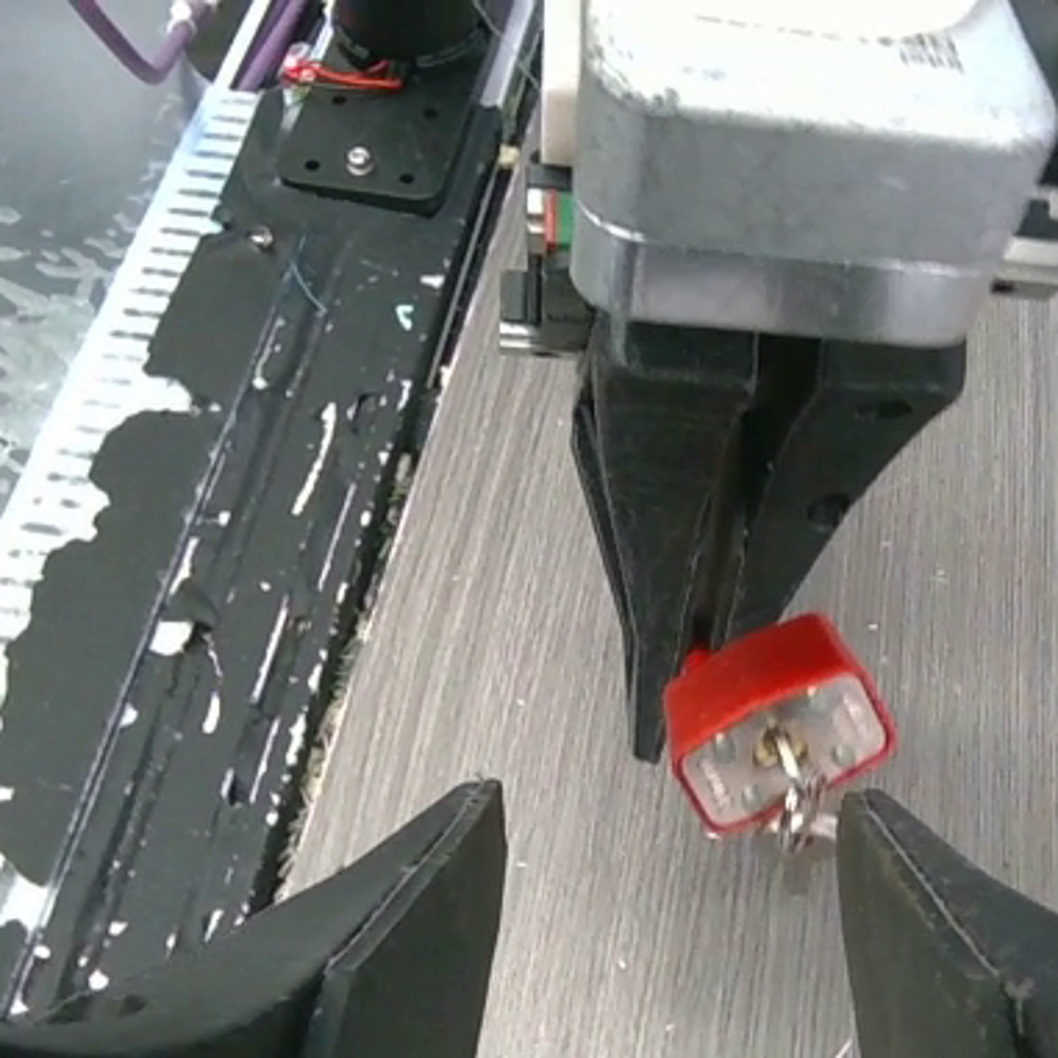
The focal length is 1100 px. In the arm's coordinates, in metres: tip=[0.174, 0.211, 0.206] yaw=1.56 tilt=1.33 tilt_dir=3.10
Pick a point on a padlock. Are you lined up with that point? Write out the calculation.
Padlock: at (776, 709)
Spot straight below the gripper: (614, 1023)
Gap right in the image: about 0.018 m
Gap up in the image: about 0.019 m
Image right, in the arm's axes = (cos(yaw), sin(yaw)) = (cos(1.56), sin(1.56)) = (0.011, 1.000)
Image up, in the arm's axes = (-sin(yaw), cos(yaw)) = (-1.000, 0.011)
Move = gap right * image right + gap up * image up = 0.018 * (0.011, 1.000) + 0.019 * (-1.000, 0.011) = (-0.019, 0.018) m
Target = tip + move = (0.174, 0.211) + (-0.019, 0.018) = (0.155, 0.229) m
Distance to move = sqrt((-0.019)^2 + 0.018^2) = 0.026 m
Lined up (within 0.02 m)? 0.026 >= 0.02, so no
